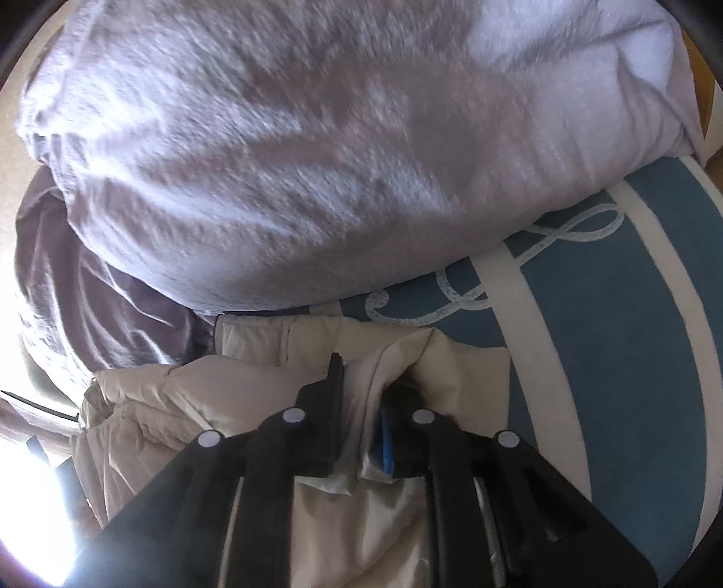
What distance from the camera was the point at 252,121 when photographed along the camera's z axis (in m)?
0.087

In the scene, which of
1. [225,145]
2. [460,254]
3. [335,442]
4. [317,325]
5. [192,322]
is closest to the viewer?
[335,442]

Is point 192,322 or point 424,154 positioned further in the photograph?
point 192,322

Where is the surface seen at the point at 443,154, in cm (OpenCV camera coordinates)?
(3.6, -6.1, 10.7)

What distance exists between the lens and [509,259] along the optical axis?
0.544 feet

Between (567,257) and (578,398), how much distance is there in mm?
90

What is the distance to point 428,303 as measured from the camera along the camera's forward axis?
0.185 meters

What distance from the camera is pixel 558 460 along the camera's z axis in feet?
0.351

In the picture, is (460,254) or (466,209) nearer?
(466,209)

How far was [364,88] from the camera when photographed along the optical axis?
0.293ft

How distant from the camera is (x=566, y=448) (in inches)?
4.24

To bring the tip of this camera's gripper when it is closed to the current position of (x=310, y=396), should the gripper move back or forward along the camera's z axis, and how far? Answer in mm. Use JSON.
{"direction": "back", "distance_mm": 42}

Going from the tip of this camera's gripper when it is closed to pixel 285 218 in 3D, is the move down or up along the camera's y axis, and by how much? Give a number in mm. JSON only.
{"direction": "up", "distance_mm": 70}

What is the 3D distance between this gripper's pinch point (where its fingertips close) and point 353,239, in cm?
6.4

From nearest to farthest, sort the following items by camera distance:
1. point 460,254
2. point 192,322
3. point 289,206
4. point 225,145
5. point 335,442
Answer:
point 335,442 < point 225,145 < point 289,206 < point 460,254 < point 192,322

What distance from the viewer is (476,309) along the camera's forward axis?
167 millimetres

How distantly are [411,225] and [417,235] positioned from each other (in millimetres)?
10

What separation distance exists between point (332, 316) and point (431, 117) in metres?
0.134

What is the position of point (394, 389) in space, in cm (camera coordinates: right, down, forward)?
(1.2, 3.4, 9.5)

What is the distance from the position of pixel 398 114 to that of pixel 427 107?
0.014 metres

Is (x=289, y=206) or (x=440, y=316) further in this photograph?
(x=440, y=316)

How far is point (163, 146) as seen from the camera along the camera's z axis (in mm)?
87

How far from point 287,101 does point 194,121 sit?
0.040m

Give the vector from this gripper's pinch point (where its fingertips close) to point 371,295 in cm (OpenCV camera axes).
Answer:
(0.6, -3.5, 7.9)

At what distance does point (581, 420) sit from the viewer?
109 mm

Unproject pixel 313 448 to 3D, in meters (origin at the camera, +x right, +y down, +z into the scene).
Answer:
(-0.013, 0.042, 0.067)

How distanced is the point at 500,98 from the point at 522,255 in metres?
0.102
